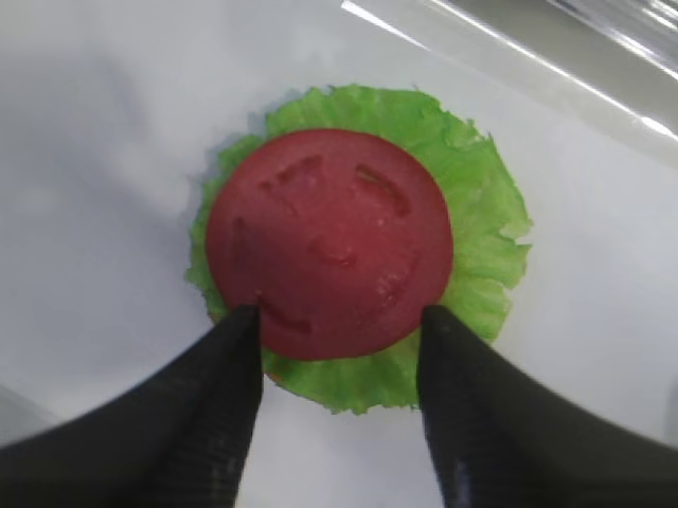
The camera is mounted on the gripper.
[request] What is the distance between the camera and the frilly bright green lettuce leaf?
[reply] 184 mm
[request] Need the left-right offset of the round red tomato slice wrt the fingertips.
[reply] Left: 3 mm
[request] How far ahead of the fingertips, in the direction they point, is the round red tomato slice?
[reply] 60 mm
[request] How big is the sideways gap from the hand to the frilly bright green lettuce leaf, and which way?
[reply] Right: 53 mm
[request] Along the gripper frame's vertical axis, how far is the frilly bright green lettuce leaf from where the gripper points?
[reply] Up: 15 mm
